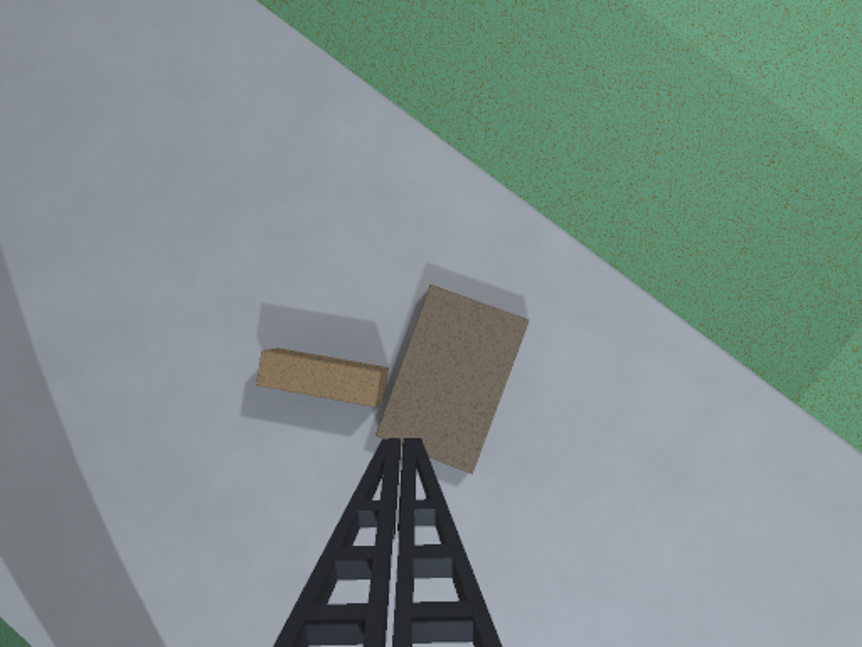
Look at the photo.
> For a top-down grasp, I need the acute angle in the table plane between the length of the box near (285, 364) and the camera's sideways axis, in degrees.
9
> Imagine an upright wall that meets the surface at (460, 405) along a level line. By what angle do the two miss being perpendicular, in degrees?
0
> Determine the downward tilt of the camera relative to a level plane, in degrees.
84
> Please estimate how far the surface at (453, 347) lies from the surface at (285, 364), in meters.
0.12
